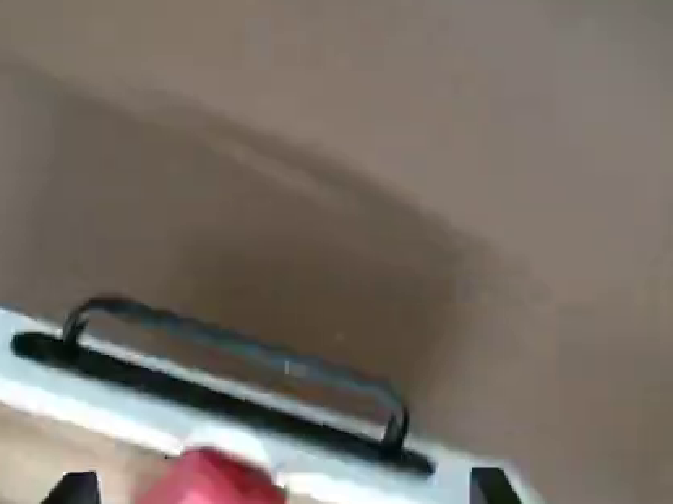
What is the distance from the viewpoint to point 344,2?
16.15 inches

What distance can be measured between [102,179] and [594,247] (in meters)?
0.35

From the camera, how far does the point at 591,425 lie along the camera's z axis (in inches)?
18.76

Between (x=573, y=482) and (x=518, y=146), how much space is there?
260 mm

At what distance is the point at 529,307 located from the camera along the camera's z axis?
456mm

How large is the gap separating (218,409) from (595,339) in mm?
302

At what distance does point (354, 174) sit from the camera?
0.43 meters

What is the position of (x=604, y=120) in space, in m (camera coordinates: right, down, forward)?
(0.186, -0.092, 0.439)

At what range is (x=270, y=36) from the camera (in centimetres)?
40.9

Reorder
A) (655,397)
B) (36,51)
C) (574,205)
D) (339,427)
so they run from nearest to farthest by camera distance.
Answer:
(339,427)
(36,51)
(574,205)
(655,397)

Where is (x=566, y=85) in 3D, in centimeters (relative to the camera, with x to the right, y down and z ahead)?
(15.8, -11.5, 43.2)

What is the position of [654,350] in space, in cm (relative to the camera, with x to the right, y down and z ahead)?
(23.7, 7.4, 47.1)

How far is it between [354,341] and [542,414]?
0.15 meters

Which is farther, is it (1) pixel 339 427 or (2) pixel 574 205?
(2) pixel 574 205

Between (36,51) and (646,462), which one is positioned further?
(646,462)

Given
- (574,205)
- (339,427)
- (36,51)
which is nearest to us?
(339,427)

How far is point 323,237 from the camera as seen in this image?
0.43 metres

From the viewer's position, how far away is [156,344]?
43.5 centimetres

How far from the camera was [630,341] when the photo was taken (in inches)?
18.42

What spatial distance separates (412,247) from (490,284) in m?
0.06

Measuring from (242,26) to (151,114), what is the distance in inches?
3.24

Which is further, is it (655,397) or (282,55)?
(655,397)

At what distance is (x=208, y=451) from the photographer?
28.5 cm
